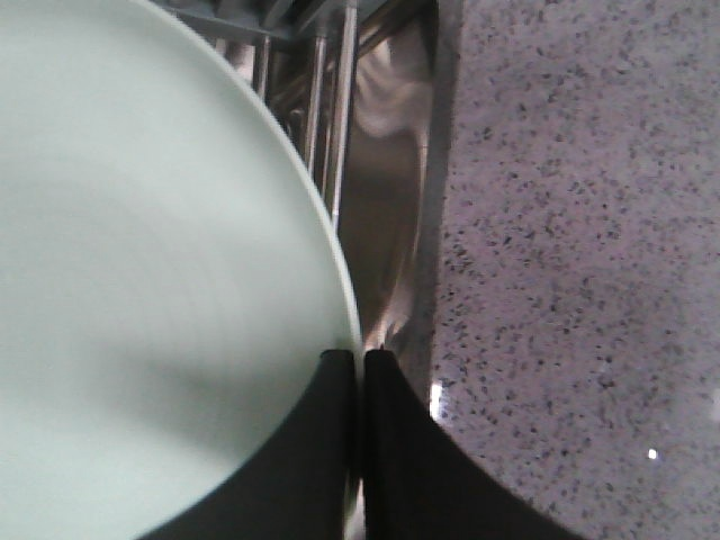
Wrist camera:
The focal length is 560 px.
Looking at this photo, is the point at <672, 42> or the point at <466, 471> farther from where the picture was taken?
point at <672, 42>
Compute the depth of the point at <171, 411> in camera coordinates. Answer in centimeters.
15
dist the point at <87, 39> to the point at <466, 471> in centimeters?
11
